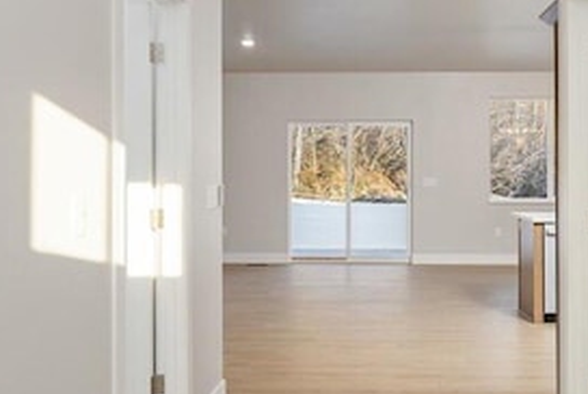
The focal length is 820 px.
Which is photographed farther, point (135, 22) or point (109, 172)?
point (135, 22)

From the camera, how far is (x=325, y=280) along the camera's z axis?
959cm

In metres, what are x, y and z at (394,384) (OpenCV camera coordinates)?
(0.60, 1.11, 4.86)

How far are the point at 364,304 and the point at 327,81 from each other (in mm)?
4325

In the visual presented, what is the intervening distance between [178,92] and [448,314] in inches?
172

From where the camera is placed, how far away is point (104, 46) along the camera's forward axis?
8.22ft

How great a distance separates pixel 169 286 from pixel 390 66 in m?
7.76

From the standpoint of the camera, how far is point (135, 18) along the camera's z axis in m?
3.47

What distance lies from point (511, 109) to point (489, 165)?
843 mm

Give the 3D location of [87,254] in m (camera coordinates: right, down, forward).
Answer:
(-0.58, 0.16, 2.38)

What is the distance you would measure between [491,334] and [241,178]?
5.85 metres

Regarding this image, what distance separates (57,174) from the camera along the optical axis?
2150mm

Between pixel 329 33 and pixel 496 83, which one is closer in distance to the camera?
pixel 329 33

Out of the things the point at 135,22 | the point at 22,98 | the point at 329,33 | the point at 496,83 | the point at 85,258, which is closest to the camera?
the point at 22,98

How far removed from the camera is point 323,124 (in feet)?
37.5

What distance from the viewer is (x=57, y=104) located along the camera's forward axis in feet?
7.06

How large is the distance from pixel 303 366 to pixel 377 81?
6.56 m

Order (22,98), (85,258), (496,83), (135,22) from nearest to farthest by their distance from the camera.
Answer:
(22,98) < (85,258) < (135,22) < (496,83)

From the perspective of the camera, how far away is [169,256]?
3.55 m

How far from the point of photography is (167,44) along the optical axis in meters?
3.52

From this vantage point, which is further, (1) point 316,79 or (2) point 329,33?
(1) point 316,79

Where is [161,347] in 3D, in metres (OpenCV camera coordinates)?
(-0.56, 0.64, 3.56)

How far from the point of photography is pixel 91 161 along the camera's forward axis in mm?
2400
